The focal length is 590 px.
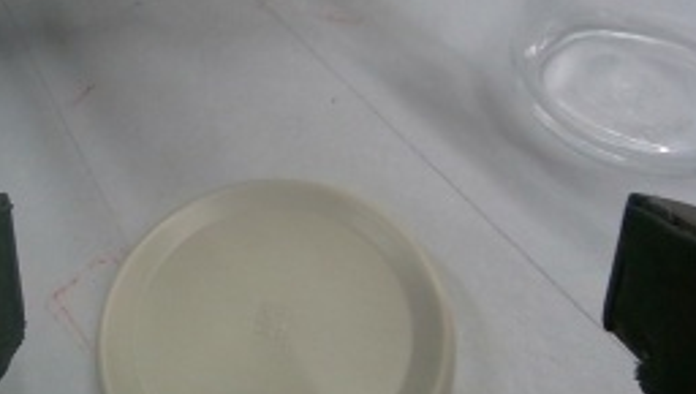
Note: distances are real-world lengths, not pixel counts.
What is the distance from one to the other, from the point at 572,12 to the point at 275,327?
6.90 inches

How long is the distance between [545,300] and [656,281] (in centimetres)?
8.1

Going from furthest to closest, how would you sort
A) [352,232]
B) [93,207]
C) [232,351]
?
1. [93,207]
2. [352,232]
3. [232,351]

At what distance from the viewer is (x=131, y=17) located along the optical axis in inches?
9.10

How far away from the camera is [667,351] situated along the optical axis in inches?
3.29

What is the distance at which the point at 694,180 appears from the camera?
0.619 ft

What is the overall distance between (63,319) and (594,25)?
210 millimetres

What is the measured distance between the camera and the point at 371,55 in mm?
221

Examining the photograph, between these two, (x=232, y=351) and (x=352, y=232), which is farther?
(x=352, y=232)

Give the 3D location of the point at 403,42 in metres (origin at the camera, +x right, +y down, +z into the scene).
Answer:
(0.020, -0.058, 0.226)

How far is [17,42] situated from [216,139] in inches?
4.07

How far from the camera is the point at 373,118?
0.662 feet

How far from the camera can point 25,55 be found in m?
0.216

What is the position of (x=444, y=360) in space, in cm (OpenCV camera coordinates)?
(2.0, 3.5, 13.2)

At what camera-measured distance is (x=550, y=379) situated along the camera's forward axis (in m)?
0.151

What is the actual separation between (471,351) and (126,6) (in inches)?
7.48

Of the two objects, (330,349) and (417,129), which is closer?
(330,349)

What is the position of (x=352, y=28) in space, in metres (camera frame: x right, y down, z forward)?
(0.001, -0.065, 0.230)

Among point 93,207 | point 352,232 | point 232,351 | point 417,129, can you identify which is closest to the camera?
point 232,351

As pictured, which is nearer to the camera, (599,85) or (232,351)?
(232,351)

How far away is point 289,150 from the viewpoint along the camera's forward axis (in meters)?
0.192

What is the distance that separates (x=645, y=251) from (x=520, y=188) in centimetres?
10.1

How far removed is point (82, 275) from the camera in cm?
16.1
